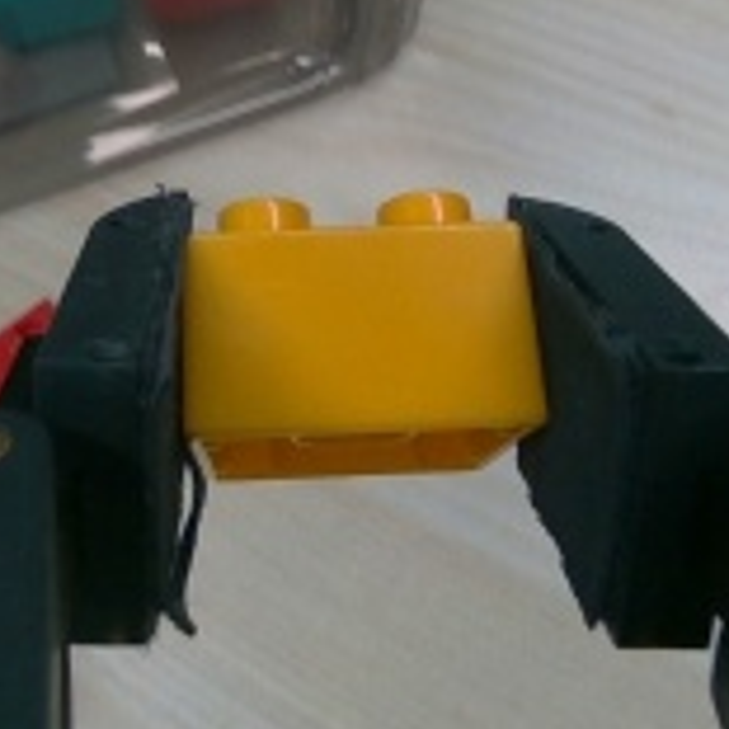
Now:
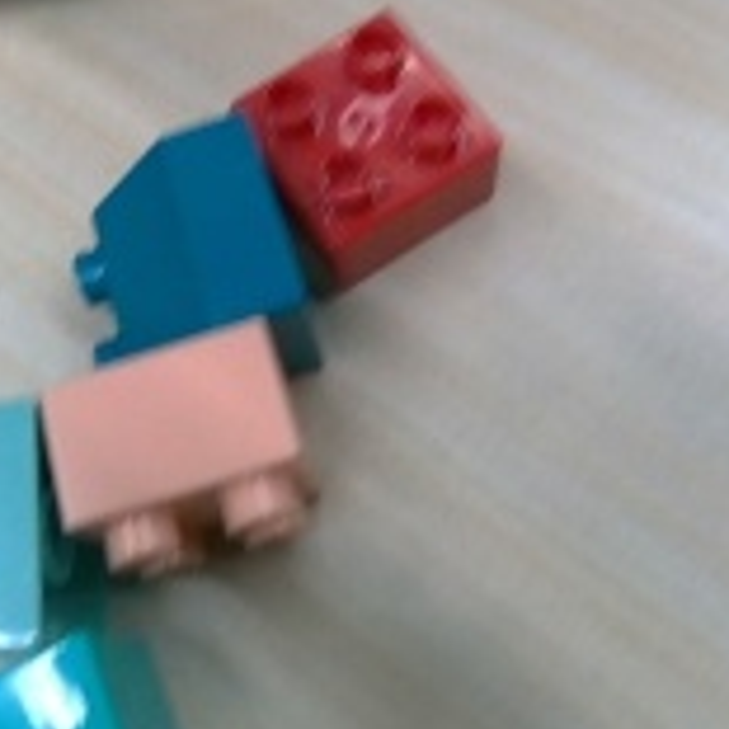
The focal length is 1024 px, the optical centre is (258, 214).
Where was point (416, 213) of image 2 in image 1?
hidden
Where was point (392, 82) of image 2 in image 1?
hidden
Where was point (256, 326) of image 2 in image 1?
out of view
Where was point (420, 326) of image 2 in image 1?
hidden
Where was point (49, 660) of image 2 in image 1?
out of view
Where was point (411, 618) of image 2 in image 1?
out of view
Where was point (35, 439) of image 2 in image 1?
out of view
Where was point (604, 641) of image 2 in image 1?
out of view
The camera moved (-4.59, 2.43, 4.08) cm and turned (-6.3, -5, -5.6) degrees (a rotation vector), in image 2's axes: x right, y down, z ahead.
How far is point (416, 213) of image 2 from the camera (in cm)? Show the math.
In image 1: hidden, so can't triangulate
Estimated depth ≈ 15.9 cm
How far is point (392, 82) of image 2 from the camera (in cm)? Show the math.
In image 1: hidden, so can't triangulate
Estimated depth ≈ 16.3 cm
